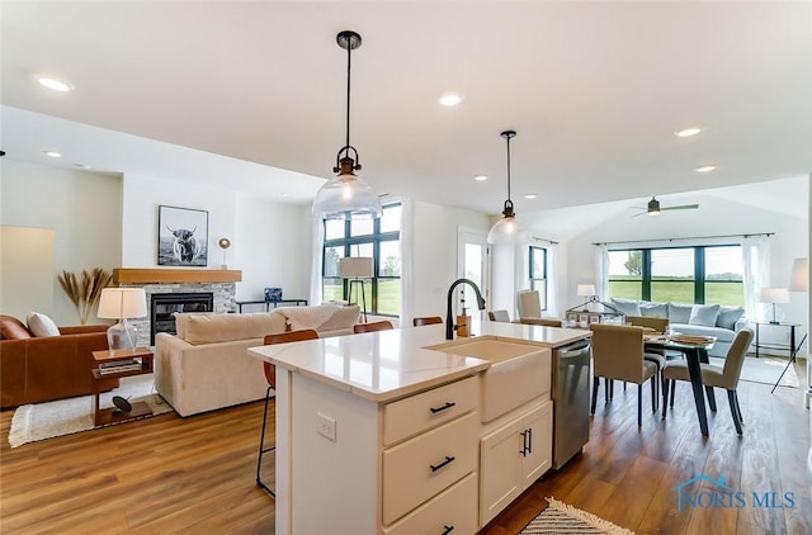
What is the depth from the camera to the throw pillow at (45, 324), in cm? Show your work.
Edge pixels: (27, 327), (58, 328)
Physical span across the line of sight ≈ 31.2 cm
Span in the image = √((58 − 27)² + (328 − 327)²) = 31 px
Focal length ≈ 370 px
Distance from the camera = focal length × physical span ÷ span in the image = 370 × 31.2 ÷ 31 = 372.4 cm
